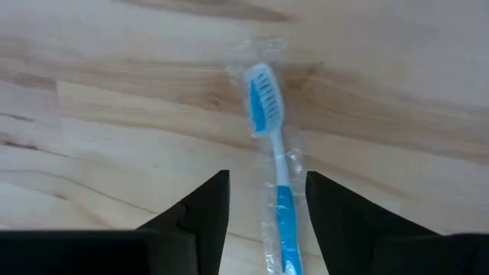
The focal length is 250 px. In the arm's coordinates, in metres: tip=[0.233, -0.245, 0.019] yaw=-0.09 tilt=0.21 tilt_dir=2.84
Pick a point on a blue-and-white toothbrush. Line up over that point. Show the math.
Blue-and-white toothbrush: at (263, 107)
Where the gripper would land: (274, 156)
Offset right in the picture ≈ -0.006 m
Offset up in the picture ≈ 0.029 m
Picture right, in the arm's axes = (cos(yaw), sin(yaw)) = (cos(-0.09), sin(-0.09)) = (0.996, -0.090)
Picture up, in the arm's axes = (-sin(yaw), cos(yaw)) = (0.090, 0.996)
Move = offset right * picture right + offset up * picture up = -0.006 * (0.996, -0.090) + 0.029 * (0.090, 0.996) = (-0.003, 0.029) m
Target = tip + move = (0.233, -0.245) + (-0.003, 0.029) = (0.230, -0.216) m
Length of the move = sqrt((-0.003)^2 + 0.029^2) = 0.029 m
Lined up already (within 0.02 m)? 0.029 >= 0.02, so no
